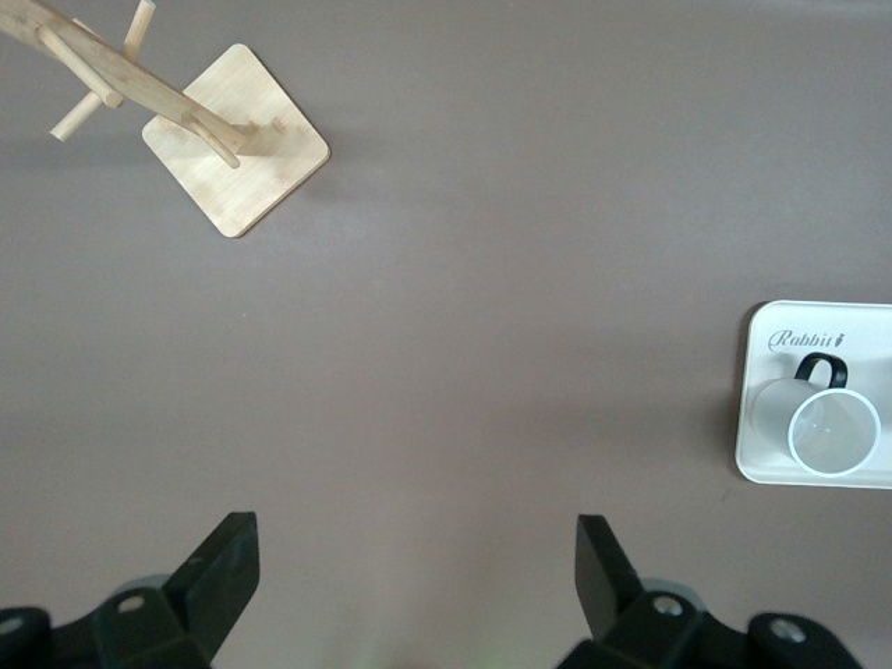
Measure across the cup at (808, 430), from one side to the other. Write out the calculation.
Real size ≈ 9.5 cm
Edge pixels: (782, 451), (857, 393)
Size in the image = √((857 - 782)² + (451 - 393)²) = 95 px
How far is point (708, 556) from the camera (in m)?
0.667
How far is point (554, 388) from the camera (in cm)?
64.8
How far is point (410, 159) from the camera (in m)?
0.622
